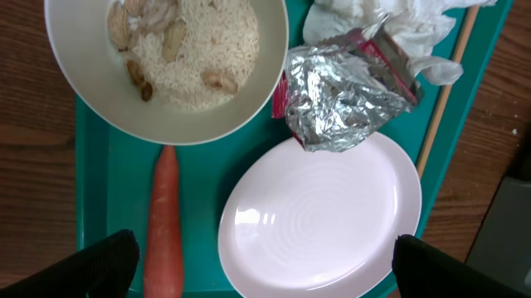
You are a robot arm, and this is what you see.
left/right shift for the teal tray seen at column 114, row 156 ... Left by 4 in.
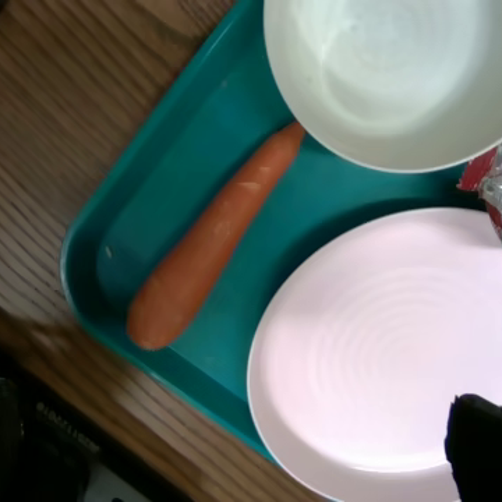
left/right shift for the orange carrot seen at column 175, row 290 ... Left by 1 in.
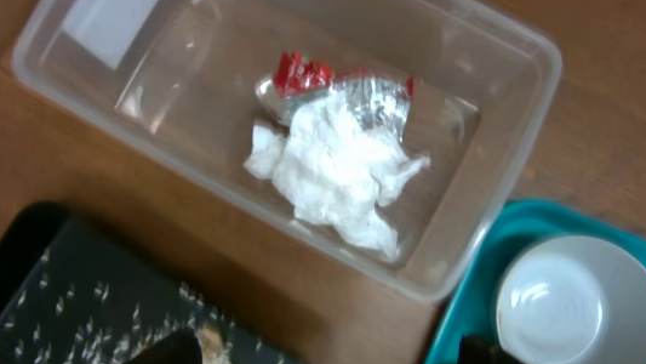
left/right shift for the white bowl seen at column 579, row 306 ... Right by 8 in.
